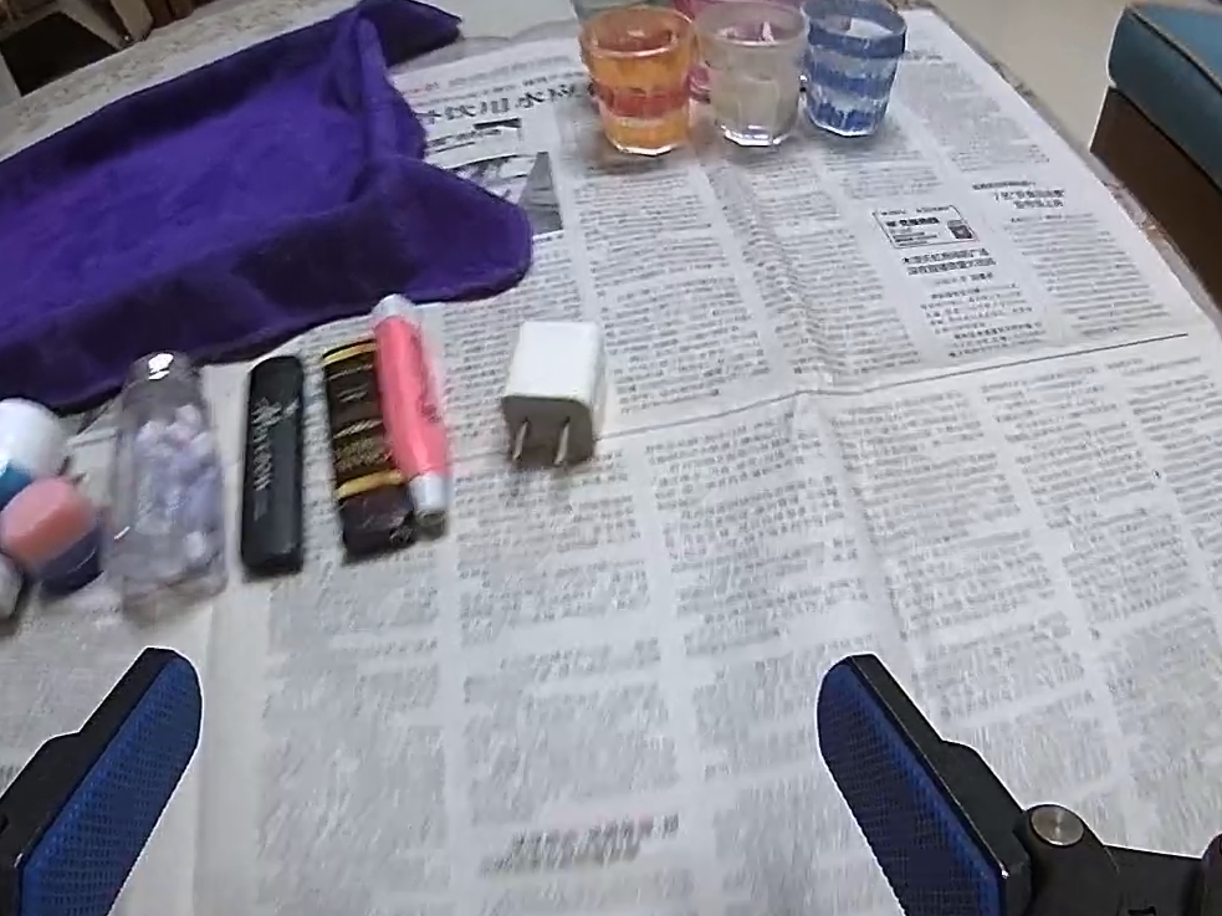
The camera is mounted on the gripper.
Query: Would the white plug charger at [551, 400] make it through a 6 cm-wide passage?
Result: Yep
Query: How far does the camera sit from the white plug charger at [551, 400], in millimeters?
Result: 211 mm
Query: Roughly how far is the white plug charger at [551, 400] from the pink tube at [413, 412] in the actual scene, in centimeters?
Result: 4 cm
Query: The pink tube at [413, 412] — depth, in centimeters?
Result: 23 cm
